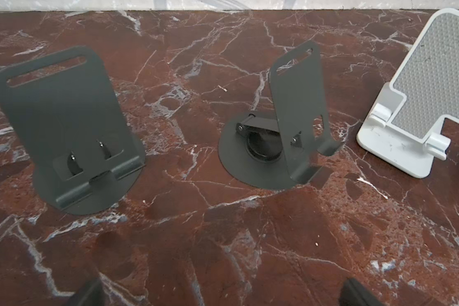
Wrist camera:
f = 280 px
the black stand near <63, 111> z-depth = 16.8 cm
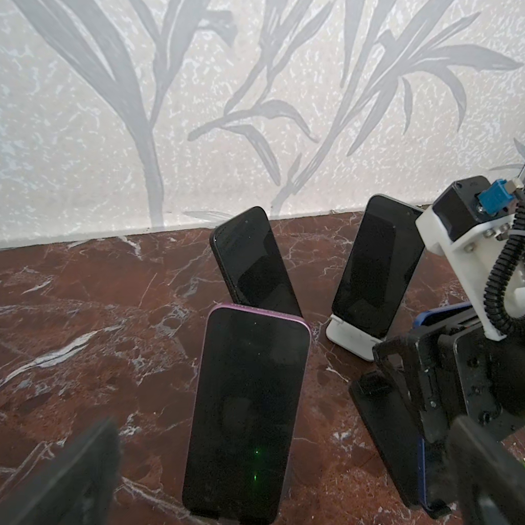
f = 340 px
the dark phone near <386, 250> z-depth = 37.3 cm
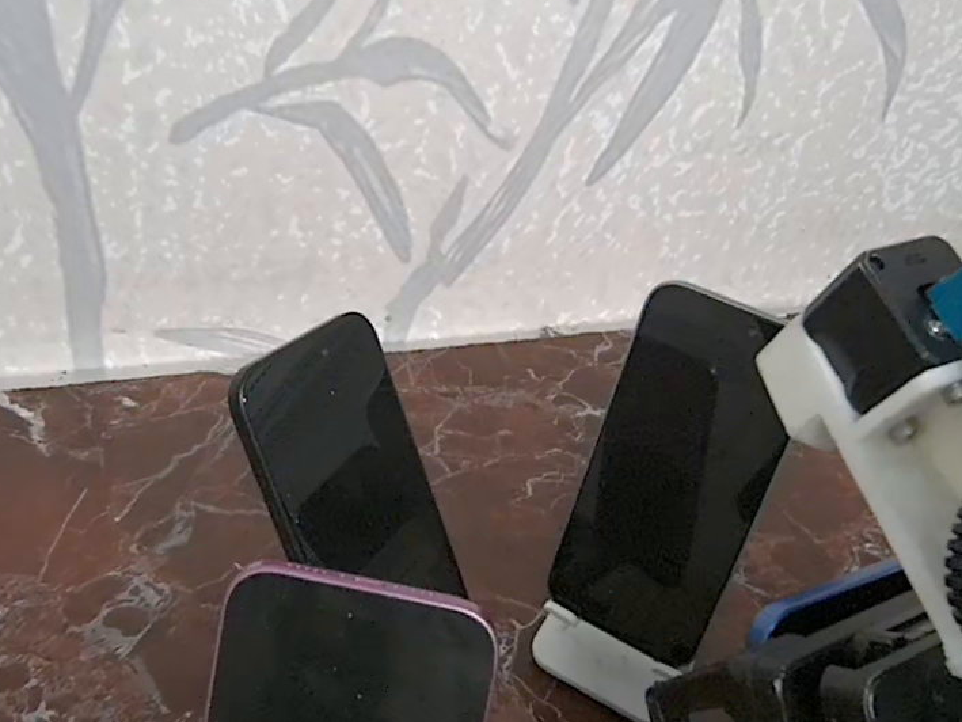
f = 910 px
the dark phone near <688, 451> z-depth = 37.5 cm
